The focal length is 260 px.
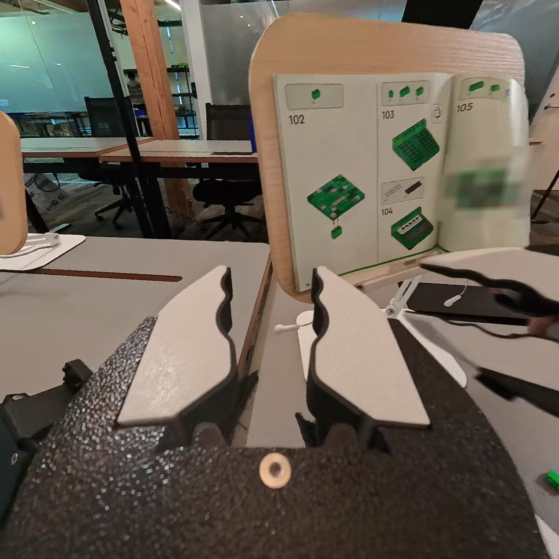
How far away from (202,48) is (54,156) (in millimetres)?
2357

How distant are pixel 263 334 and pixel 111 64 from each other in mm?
1665

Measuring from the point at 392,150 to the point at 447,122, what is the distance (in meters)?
0.079

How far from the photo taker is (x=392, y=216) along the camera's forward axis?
281 mm

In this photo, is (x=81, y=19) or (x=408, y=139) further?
(x=81, y=19)

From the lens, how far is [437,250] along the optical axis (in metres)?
0.319

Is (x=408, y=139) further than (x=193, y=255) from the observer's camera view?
No

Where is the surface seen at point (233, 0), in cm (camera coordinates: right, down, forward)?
(-51.0, -303.7, 296.1)

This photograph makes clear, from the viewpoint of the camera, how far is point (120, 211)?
2583 mm

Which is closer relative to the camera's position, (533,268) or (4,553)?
(4,553)

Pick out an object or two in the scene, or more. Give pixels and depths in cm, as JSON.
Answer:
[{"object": "open instruction booklet", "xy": [366, 178], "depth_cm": 25.8}, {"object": "wooden book stand", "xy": [383, 49], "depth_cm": 23.6}, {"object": "small green brick", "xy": [557, 482], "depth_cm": 26.4}]

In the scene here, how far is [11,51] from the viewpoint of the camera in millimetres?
3228

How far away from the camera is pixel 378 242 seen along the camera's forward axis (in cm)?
28.2

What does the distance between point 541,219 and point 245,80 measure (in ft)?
11.531

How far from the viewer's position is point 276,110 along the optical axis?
0.210m

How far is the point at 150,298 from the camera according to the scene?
0.446 m

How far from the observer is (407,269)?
0.961ft

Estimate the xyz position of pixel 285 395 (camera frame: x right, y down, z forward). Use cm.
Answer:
(0.7, 15.6, 34.7)
